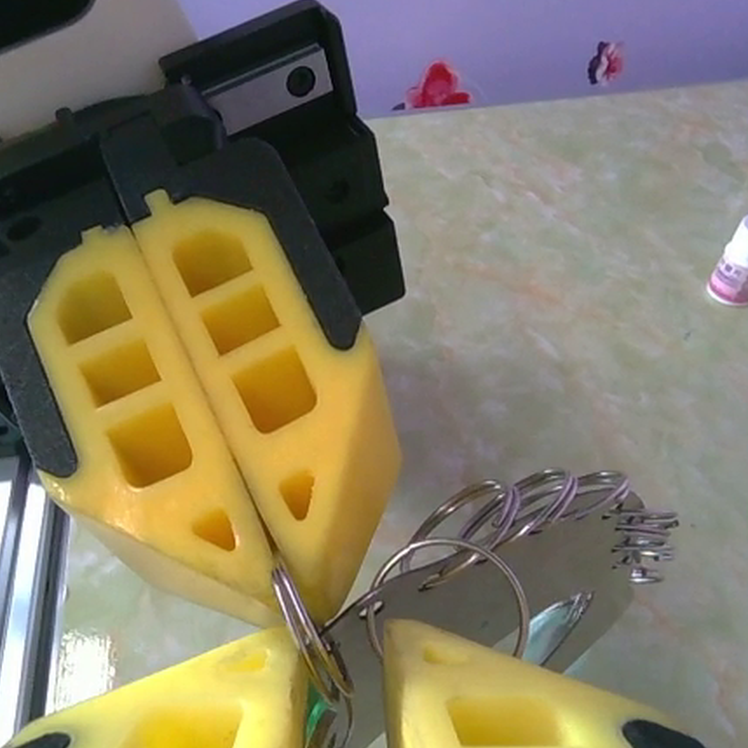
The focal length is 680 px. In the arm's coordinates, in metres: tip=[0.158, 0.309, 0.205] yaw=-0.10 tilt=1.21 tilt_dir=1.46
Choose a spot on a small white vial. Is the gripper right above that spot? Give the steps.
Small white vial: pixel (743, 260)
Going straight down, the gripper lands at: (345, 656)
Error right in the image ≈ 0.244 m
Error up in the image ≈ 0.291 m
Image right, in the arm's axes = (cos(yaw), sin(yaw)) = (cos(-0.10), sin(-0.10)) = (0.995, -0.100)
Image up, in the arm's axes = (-sin(yaw), cos(yaw)) = (0.100, 0.995)
Move = error right × image right + error up × image up = 0.244 × (0.995, -0.100) + 0.291 × (0.100, 0.995) = (0.272, 0.265) m
Target = tip + move = (0.158, 0.309) + (0.272, 0.265) = (0.430, 0.574) m
Distance to move = √(0.272² + 0.265²) = 0.380 m
Lined up (within 0.02 m)? 0.380 ≥ 0.02, so no
